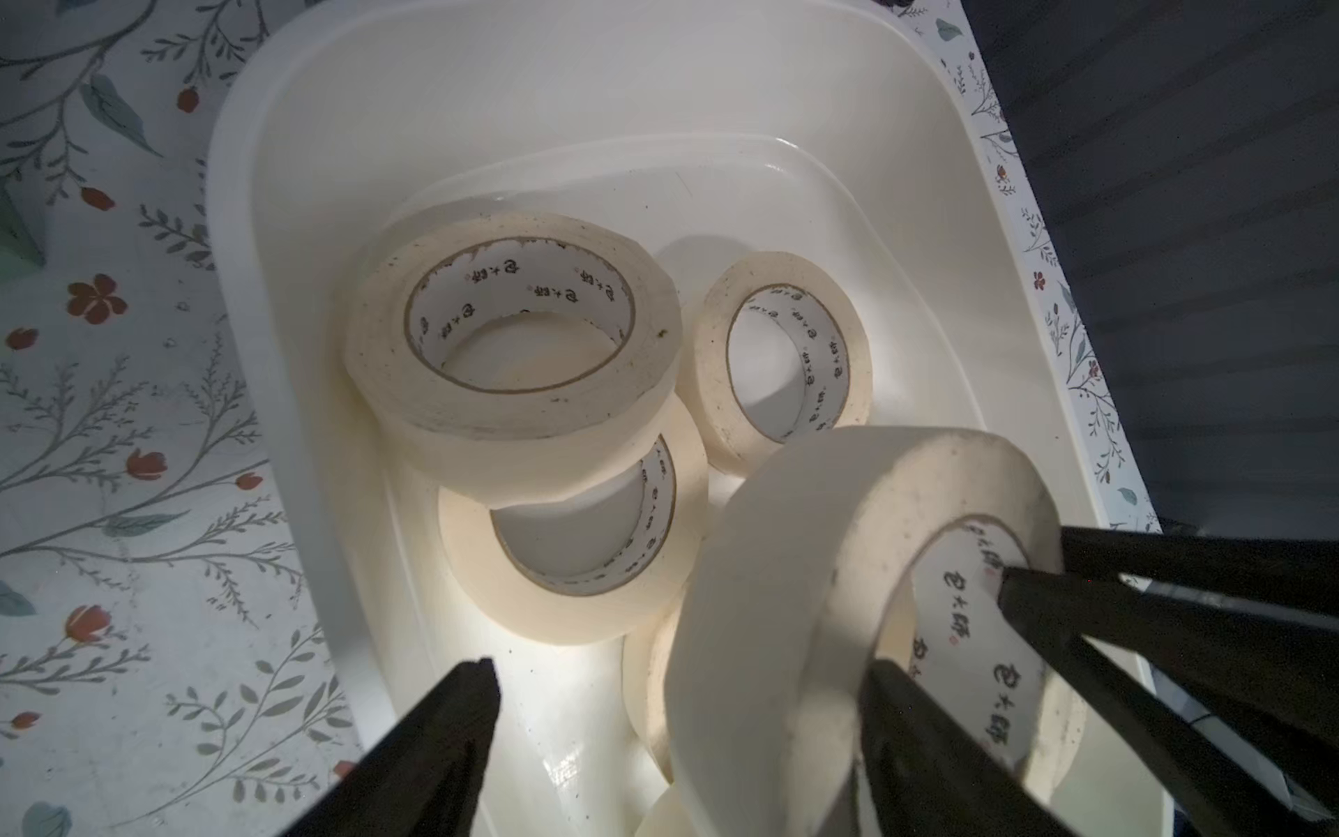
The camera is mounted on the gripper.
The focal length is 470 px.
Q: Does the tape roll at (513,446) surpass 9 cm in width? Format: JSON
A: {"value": true}
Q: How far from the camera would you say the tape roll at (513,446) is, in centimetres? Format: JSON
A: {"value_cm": 15.0}
